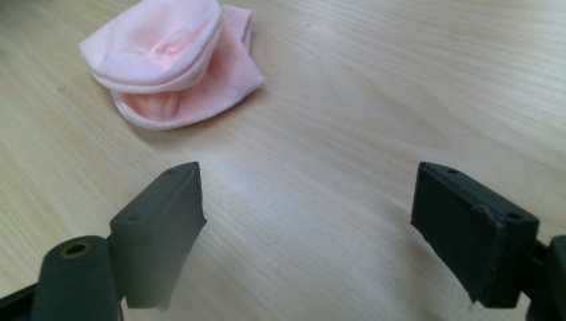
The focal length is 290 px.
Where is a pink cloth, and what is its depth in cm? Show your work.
Position in the image: (166, 55)
Opposite edges: (111, 91), (249, 22)
Apparent span = √((249 - 111)² + (91 - 22)²) = 154 px
Actual span ≈ 9.0 cm
Distance = focal length · actual span / apparent span = 290 · 9.0 / 154 = 16.9 cm
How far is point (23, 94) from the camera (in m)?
0.184
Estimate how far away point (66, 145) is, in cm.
15.6
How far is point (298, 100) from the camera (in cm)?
15.2
